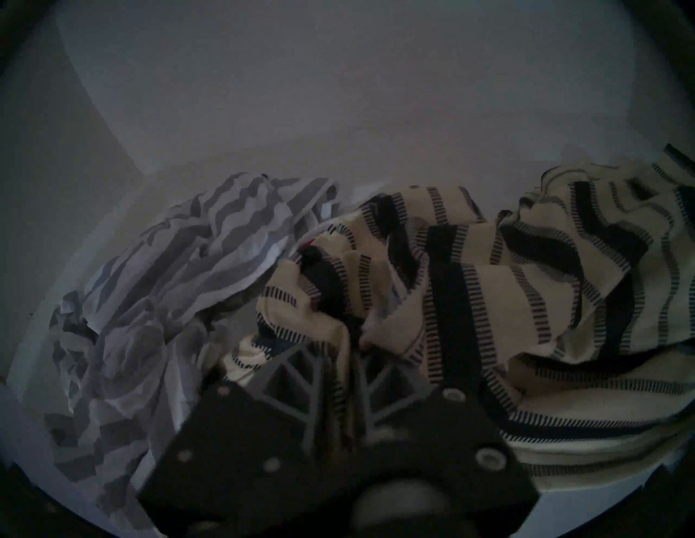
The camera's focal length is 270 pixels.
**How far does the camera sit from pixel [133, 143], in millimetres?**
489 mm

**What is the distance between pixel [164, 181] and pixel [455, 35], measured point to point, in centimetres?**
56.1 cm

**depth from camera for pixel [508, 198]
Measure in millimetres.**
239 mm

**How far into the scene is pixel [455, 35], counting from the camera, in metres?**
0.294 m

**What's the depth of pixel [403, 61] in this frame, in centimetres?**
33.3 cm

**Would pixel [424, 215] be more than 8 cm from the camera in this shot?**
Yes

